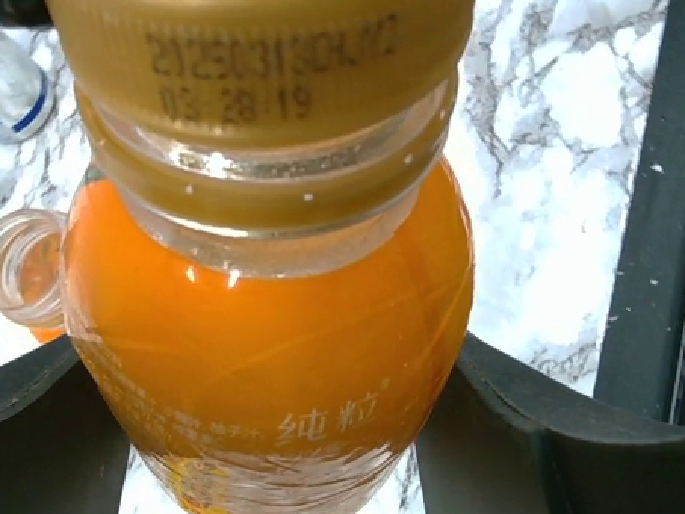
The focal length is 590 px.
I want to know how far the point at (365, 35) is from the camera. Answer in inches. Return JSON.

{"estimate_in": 1.6}

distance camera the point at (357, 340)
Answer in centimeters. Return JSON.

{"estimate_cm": 6.8}

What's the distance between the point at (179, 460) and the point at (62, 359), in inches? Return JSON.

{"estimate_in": 1.2}

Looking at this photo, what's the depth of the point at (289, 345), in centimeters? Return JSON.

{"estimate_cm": 6.6}

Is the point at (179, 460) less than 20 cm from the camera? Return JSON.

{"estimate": true}

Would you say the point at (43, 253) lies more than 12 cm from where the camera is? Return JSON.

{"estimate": true}

